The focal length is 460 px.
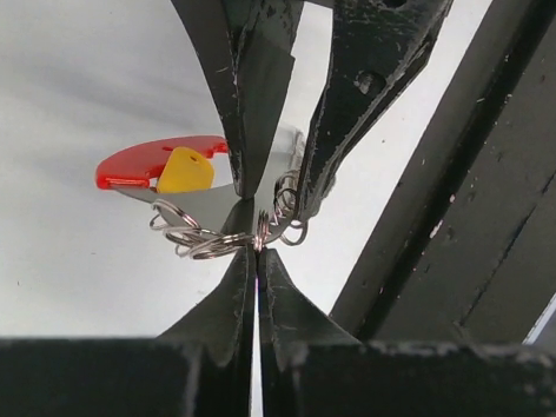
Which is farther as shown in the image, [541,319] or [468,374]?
[541,319]

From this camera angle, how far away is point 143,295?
1.058ft

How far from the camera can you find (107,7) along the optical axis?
0.26m

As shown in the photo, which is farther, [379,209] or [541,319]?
[541,319]

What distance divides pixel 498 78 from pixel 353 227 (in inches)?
5.58

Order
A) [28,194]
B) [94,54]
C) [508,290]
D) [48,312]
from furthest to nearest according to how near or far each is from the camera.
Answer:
[508,290] → [48,312] → [28,194] → [94,54]

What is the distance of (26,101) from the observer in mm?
272

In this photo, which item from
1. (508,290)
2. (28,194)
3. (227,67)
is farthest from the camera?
(508,290)

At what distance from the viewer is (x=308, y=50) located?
0.935ft

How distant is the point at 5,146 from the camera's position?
0.28m

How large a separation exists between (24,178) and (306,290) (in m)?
0.21

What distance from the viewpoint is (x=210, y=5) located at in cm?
11.7

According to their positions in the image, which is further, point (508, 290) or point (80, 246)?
point (508, 290)

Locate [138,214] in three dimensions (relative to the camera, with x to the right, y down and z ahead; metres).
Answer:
(-0.093, 0.004, 0.304)

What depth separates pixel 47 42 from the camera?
0.26 m

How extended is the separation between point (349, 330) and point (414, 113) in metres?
0.17

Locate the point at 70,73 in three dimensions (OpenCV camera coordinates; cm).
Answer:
(-12.5, -8.1, 27.0)

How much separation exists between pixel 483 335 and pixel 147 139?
0.29 m

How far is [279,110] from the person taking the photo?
7.36 inches

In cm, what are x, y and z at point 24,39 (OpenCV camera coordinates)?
(-14.9, -9.9, 26.1)

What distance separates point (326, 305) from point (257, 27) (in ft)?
0.81

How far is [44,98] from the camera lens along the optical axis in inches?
10.73

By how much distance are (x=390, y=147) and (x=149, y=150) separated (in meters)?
0.17
